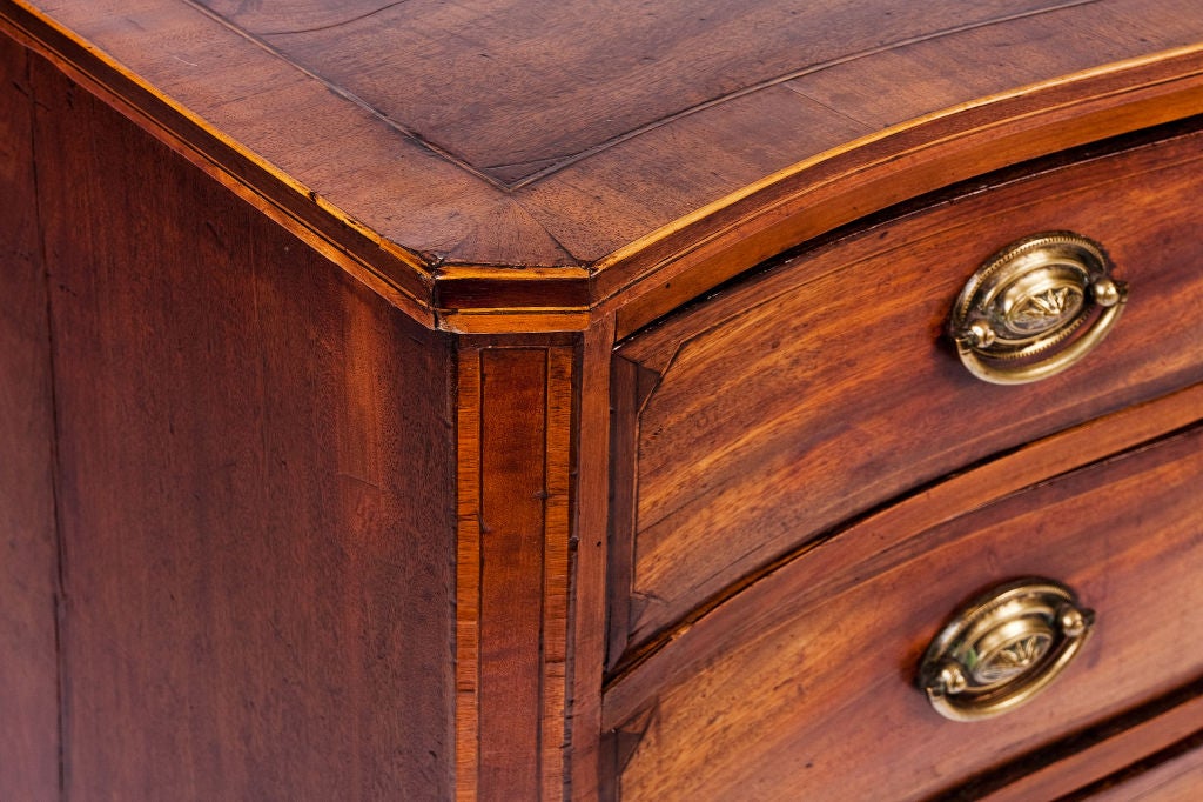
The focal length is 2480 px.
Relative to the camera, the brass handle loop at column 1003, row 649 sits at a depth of 98.5 cm.
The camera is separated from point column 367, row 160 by 78.6 cm.
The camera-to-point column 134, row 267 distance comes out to 88.4 cm.
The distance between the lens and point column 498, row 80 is 83.4 cm.
